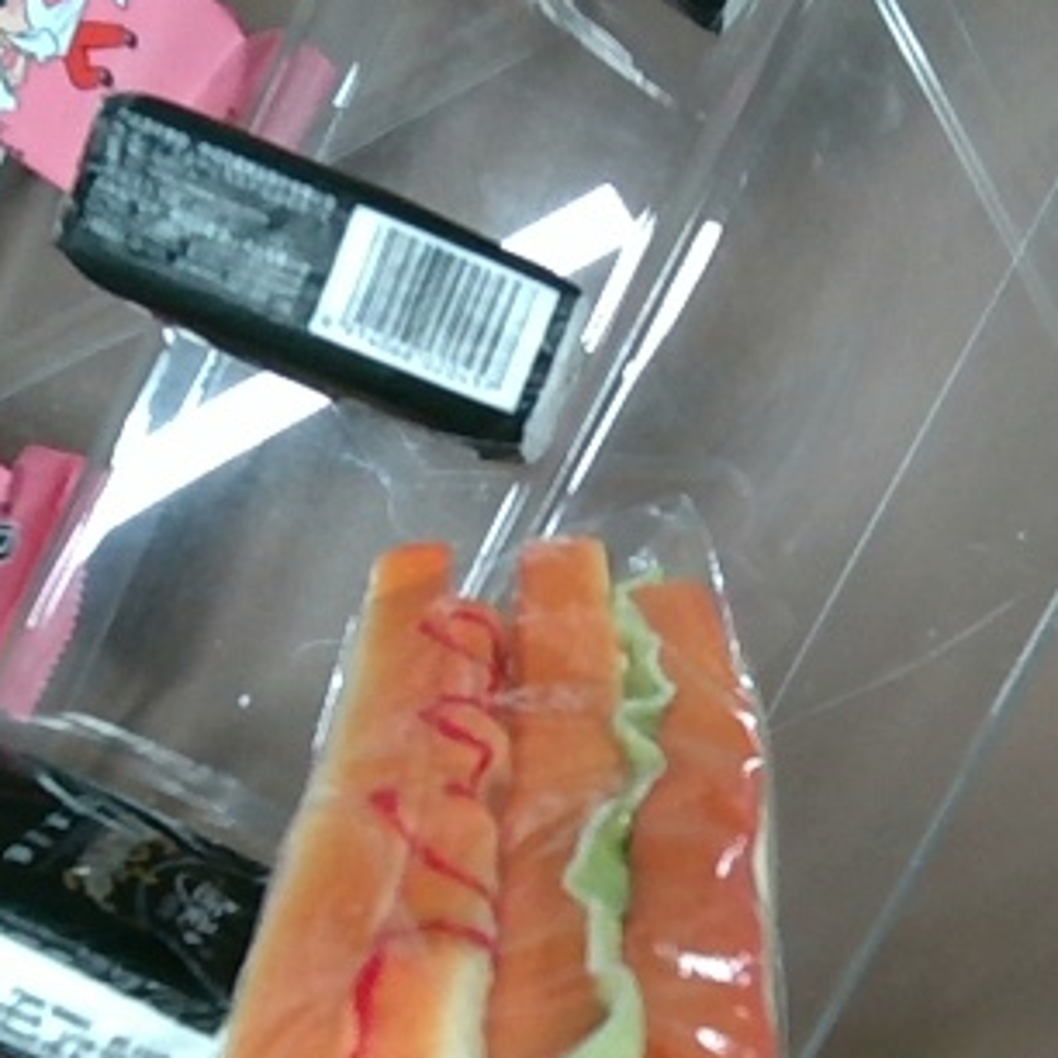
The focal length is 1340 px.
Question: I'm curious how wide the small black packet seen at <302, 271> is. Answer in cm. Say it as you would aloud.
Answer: Three centimetres.

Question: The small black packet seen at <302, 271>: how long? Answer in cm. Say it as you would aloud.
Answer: Seven centimetres.

